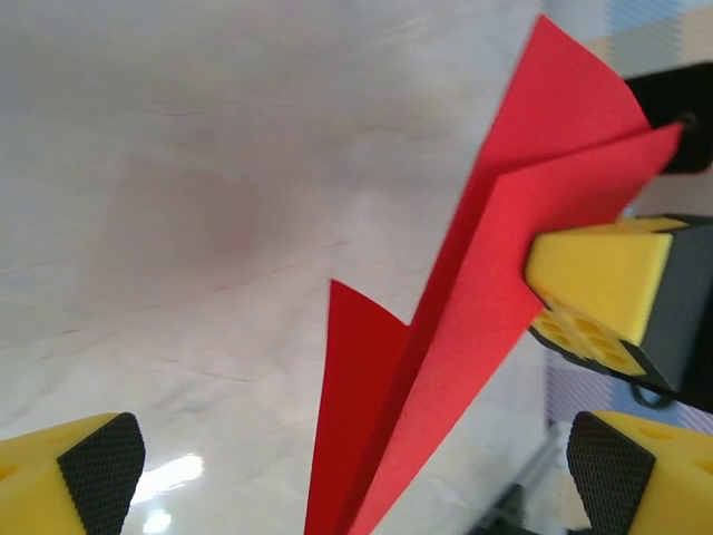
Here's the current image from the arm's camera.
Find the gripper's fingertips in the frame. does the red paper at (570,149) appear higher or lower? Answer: Higher
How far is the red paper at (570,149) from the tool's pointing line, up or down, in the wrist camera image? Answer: 4.5cm up
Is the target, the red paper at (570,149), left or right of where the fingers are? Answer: Right
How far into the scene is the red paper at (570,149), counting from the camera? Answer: 14.0cm
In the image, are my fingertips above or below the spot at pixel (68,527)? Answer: Above
